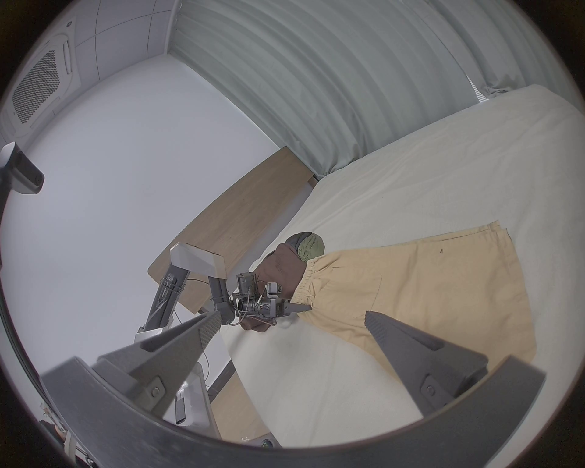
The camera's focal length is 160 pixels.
What is the distance between the camera and the spot at pixel x=268, y=375? A rough figure will do.
approx. 31 centimeters

Assess if the spot at pixel x=352, y=306 is at a larger distance from the camera than the spot at pixel x=208, y=114. (Y/N)
N

Give me the depth of the spot at pixel x=291, y=103. A rough figure will do.
approx. 106 centimeters

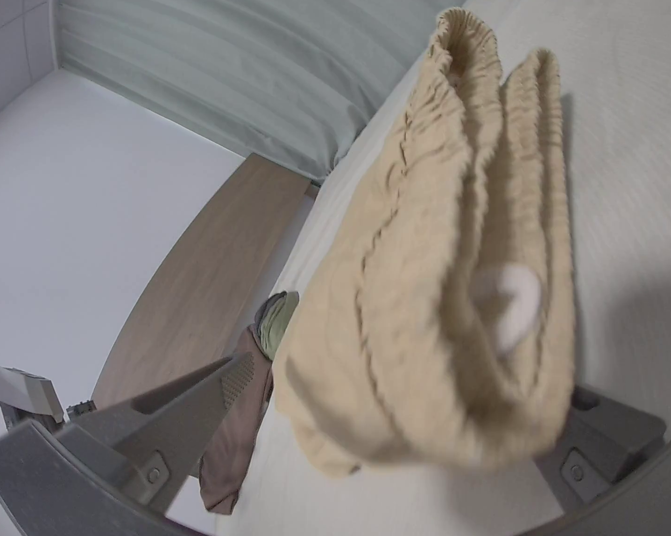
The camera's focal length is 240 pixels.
What is the distance between the camera and the spot at pixel x=280, y=225? A rough figure will do.
approx. 118 centimeters

Assess if the spot at pixel x=217, y=93 is at a larger distance from the camera than the spot at pixel x=307, y=258. (Y/N)
Y

Give me the depth of the spot at pixel x=517, y=47. A rough figure will do.
approx. 12 centimeters

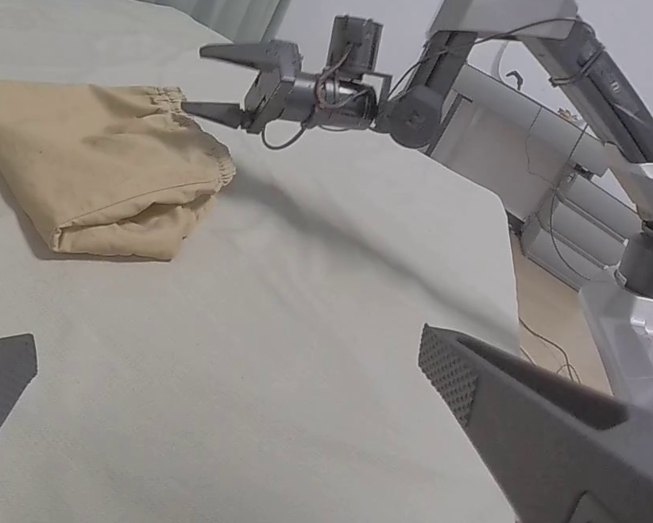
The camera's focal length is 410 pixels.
What is the distance between the camera and the spot at pixel x=120, y=81? A rough figure will do.
approx. 56 centimeters

Assess if the spot at pixel x=115, y=408 is at a larger distance from the camera than the spot at pixel x=410, y=370. (Y/N)
N

Give me the depth of the spot at pixel x=378, y=398. A rough figure will do.
approx. 36 centimeters

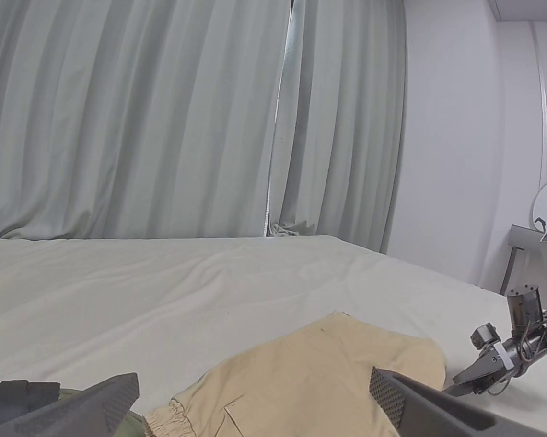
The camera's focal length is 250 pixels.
What is the distance between the camera and the spot at pixel x=259, y=224? A rough figure will do.
approx. 141 centimeters

Assess if the spot at pixel x=102, y=153 is at a larger distance from the camera than the spot at pixel x=184, y=325. (Y/N)
Y

Give me the depth of the spot at pixel x=380, y=239. A rough figure will do.
approx. 211 centimeters

